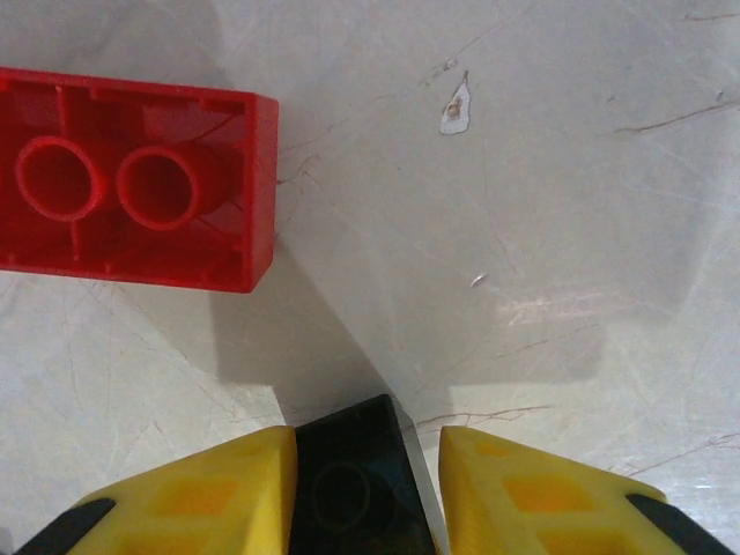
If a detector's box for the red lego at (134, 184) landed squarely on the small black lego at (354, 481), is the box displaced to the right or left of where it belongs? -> right
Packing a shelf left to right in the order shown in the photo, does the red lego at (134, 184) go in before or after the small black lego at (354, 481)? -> before
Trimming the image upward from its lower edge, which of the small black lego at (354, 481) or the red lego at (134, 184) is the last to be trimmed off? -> the red lego
